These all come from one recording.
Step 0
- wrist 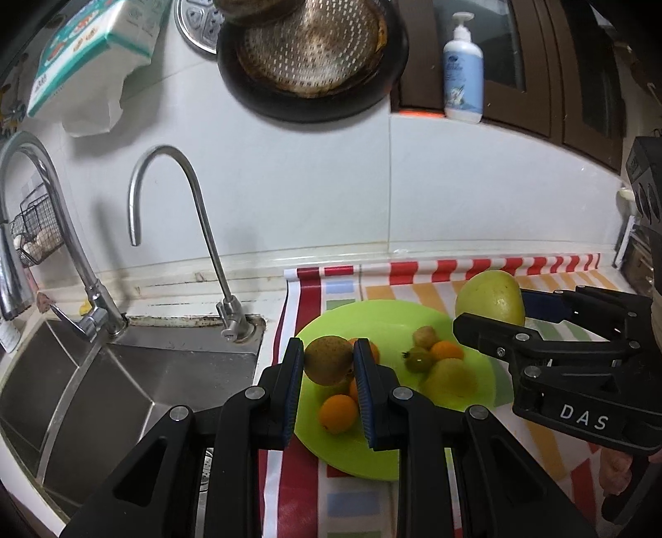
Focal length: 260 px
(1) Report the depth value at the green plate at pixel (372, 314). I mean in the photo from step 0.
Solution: 31.4 cm
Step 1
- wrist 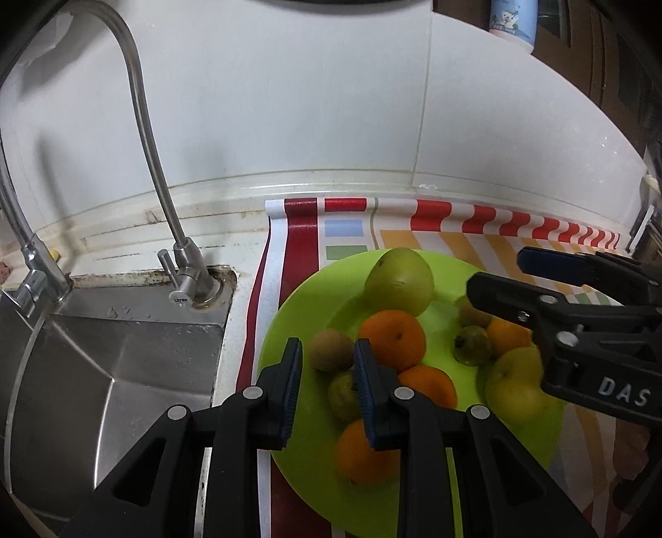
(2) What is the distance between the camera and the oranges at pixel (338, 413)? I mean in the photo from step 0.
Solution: 18.5 cm
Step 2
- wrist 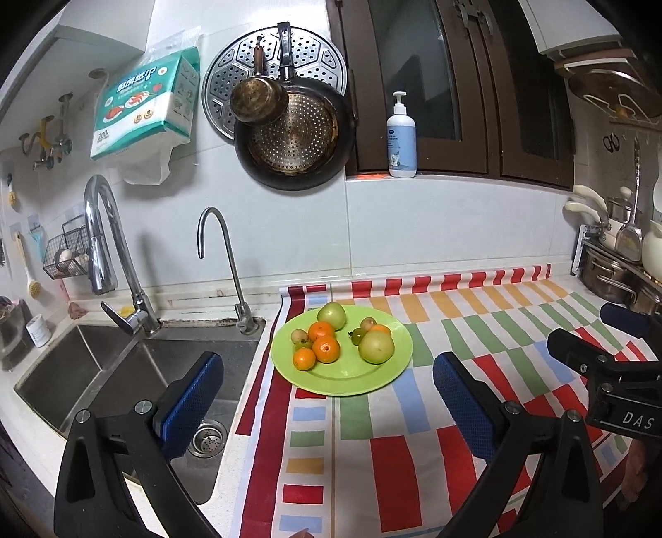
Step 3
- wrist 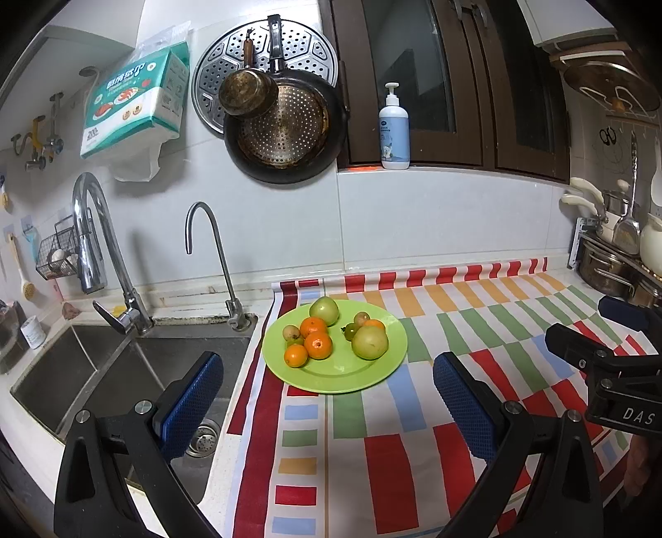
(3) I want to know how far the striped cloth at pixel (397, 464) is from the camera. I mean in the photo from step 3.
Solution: 20.8 cm
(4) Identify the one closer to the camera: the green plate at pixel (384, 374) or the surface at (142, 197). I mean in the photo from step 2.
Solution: The green plate at pixel (384, 374)
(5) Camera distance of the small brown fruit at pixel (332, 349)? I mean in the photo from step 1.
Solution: 13.5 cm
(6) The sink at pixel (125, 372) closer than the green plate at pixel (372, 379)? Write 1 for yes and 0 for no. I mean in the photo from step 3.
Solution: 0
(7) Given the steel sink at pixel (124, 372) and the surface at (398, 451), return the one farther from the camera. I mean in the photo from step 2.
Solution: The steel sink at pixel (124, 372)
